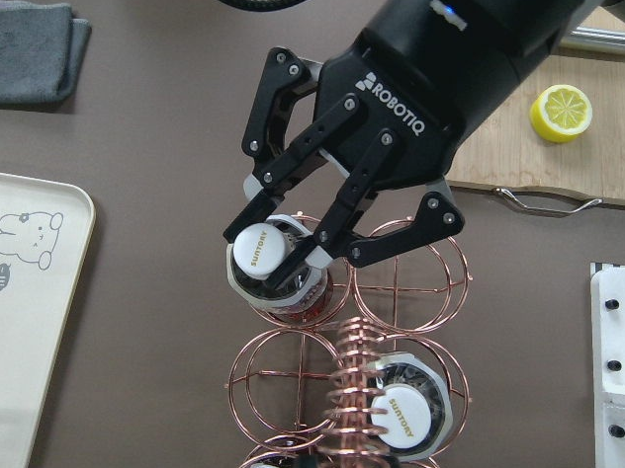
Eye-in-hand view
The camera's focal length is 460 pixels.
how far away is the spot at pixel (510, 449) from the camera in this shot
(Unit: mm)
439
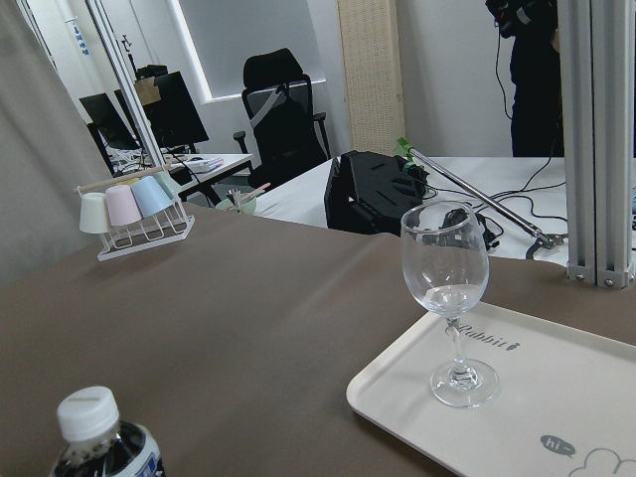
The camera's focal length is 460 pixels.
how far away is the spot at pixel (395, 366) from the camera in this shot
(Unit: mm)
534
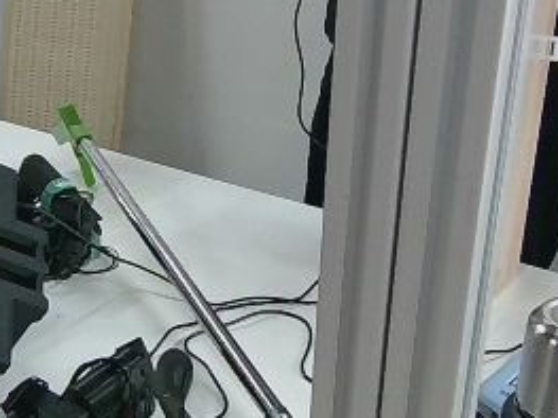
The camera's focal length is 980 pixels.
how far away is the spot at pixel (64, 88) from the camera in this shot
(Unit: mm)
2654
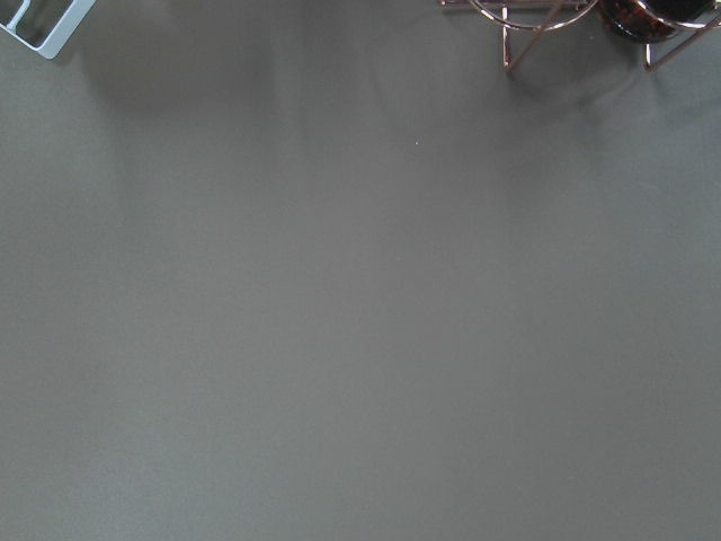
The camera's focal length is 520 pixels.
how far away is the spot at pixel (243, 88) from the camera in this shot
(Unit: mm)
337
